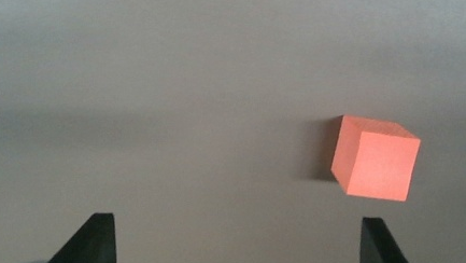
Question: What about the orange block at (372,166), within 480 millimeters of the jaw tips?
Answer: Yes

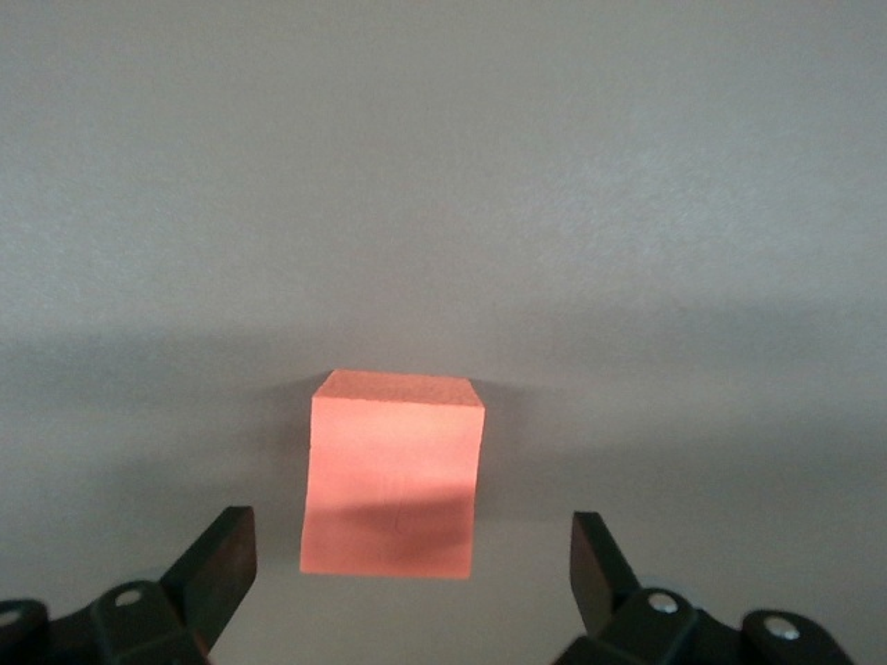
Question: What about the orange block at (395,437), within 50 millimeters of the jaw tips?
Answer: Yes

